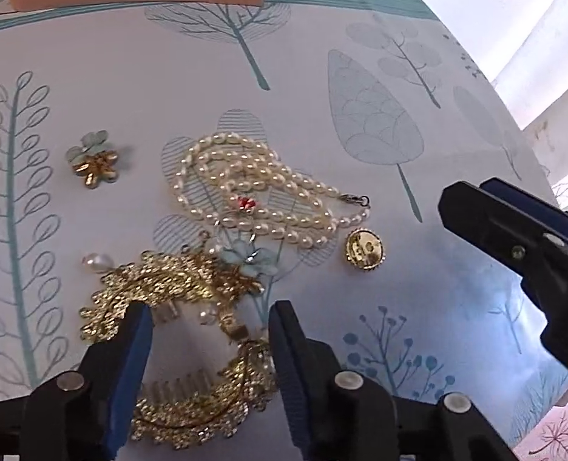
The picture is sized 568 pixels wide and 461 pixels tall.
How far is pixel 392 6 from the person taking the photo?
272mm

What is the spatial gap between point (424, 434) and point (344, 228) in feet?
0.347

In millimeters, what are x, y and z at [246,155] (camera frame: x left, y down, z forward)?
(17, -34, 166)

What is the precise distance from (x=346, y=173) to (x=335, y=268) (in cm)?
4.9

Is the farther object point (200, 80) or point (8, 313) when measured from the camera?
point (200, 80)

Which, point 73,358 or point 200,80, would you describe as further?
point 200,80

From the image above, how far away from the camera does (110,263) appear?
13.1 cm

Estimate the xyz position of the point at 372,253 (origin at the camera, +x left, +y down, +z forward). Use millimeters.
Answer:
(-39, 10, 162)

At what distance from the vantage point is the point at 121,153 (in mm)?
149

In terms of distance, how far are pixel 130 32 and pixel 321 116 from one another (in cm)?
11.9

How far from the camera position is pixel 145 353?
4.00 inches

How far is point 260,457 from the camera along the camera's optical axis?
12.0cm

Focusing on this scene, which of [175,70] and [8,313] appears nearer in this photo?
[8,313]

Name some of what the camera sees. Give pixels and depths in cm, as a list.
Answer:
- tablecloth (343,82): 20.7 cm

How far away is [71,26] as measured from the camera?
0.171 metres

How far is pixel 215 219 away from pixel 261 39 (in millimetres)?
124

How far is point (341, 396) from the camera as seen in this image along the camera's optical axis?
7.8 centimetres

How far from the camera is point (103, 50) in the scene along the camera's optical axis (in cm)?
16.9
